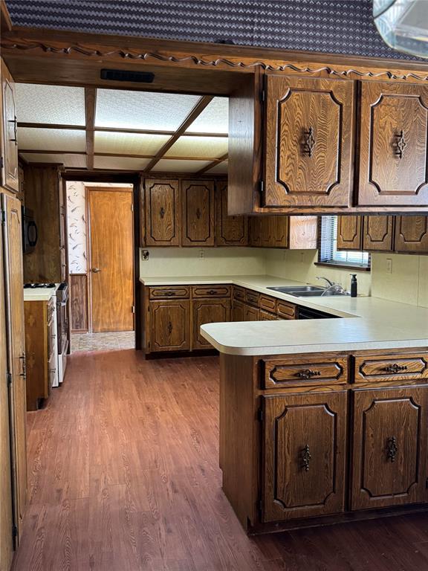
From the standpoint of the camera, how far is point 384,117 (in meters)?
2.44

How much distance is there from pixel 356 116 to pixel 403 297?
1.63 meters

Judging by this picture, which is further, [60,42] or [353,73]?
[353,73]

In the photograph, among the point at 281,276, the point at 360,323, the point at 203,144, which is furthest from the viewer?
the point at 281,276

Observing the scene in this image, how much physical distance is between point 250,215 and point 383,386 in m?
1.06

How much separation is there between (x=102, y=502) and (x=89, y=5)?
7.88 ft

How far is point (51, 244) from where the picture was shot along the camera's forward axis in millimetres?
5371

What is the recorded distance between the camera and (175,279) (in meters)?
6.19

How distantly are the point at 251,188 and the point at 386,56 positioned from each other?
0.90 metres

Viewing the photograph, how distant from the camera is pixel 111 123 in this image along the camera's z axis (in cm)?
341

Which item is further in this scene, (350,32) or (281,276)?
(281,276)

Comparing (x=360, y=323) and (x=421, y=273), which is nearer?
(x=360, y=323)

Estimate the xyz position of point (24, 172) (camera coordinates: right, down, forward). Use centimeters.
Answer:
(-197, -117, 523)

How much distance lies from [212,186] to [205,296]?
1382 mm

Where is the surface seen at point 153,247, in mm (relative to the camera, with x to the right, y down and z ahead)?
(-749, -473, 6207)

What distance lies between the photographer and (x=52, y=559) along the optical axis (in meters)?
2.23

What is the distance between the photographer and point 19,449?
2301mm

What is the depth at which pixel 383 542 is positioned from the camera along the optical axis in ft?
7.77

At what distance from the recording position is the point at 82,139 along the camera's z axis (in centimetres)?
396

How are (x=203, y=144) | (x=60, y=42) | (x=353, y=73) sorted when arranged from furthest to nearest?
1. (x=203, y=144)
2. (x=353, y=73)
3. (x=60, y=42)

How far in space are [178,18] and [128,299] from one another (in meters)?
5.98

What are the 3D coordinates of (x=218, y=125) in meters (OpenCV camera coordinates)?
(0.03, -1.10, 3.46)

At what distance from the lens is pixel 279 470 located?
2.37 metres
